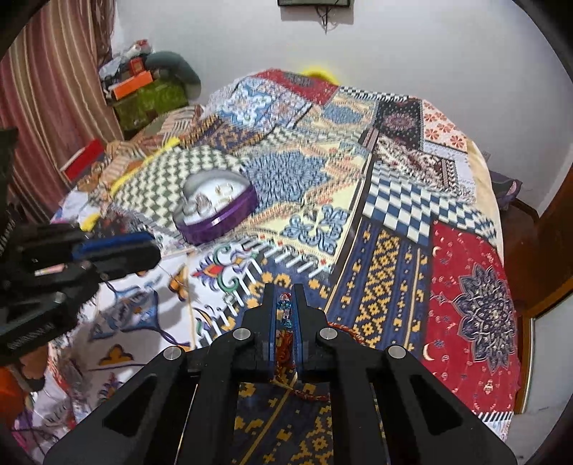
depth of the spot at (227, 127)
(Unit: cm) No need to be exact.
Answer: Roughly 46 centimeters
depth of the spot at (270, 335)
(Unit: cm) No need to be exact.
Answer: Roughly 8 centimeters
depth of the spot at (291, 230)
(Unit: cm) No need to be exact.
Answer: Roughly 20 centimeters
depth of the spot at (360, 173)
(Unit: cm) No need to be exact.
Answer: Roughly 24 centimeters
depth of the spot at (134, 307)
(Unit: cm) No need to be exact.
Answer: Roughly 16 centimeters
